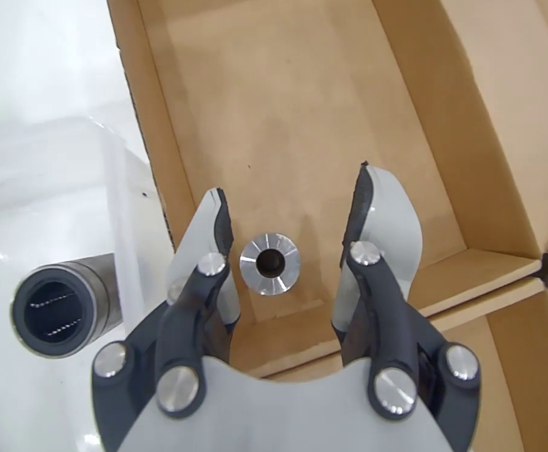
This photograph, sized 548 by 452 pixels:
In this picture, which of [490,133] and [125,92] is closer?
[490,133]

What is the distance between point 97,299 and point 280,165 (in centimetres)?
14.7

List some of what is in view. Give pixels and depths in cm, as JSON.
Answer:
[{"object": "steel sleeve", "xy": [270, 264], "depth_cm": 18.8}, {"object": "linear bearing", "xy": [64, 306], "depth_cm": 18.3}, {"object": "cardboard box", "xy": [285, 63], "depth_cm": 23.2}]

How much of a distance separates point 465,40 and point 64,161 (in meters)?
0.267

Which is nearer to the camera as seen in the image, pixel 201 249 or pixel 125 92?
pixel 201 249

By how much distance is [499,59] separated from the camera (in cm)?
17.7

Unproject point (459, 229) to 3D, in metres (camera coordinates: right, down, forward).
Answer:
(0.152, 0.004, 0.228)

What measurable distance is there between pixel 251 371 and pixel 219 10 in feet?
0.906

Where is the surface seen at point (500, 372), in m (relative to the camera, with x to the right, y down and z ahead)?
(0.184, 0.122, 0.229)

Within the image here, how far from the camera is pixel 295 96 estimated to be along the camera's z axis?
9.12 inches

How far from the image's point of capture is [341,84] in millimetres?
230

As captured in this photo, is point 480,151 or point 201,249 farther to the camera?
point 480,151

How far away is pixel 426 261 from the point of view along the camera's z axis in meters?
0.230

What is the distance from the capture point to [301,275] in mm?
232

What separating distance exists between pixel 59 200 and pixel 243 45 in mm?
195

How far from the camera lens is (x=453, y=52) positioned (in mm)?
169

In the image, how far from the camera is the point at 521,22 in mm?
210

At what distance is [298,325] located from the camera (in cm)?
20.9
